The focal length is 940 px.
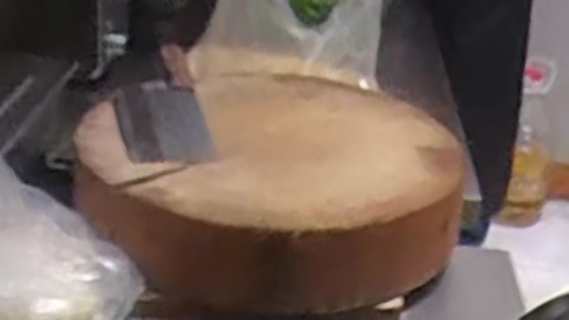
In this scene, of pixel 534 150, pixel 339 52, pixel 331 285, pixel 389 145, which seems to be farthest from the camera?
pixel 534 150

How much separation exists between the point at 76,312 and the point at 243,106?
0.354 m

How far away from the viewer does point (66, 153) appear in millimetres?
1067

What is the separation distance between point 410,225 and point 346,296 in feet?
0.294

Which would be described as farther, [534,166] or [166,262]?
[534,166]

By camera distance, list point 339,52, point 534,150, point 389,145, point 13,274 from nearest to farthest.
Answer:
point 13,274
point 389,145
point 339,52
point 534,150

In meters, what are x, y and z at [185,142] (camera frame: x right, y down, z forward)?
(-0.112, -0.020, 1.069)

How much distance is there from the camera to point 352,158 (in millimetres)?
962

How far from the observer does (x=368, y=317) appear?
2.924 ft

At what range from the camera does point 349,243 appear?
2.800ft

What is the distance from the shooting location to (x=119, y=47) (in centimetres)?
155.0

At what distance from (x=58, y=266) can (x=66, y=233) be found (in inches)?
1.40

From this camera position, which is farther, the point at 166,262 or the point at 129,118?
the point at 129,118

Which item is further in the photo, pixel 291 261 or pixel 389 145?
pixel 389 145

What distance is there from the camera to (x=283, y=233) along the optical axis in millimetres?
848

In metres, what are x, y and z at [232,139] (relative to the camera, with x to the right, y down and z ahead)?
(-0.055, -0.022, 0.984)

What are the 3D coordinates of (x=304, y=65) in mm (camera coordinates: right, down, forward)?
(26, -122, 1215)

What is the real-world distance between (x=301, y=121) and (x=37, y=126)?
0.951ft

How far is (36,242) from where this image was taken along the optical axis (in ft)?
2.677

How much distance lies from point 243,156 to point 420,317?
0.767 ft

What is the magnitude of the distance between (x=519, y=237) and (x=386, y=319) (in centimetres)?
174.1

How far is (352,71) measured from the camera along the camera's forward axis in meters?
1.310

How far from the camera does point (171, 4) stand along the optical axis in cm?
162.9
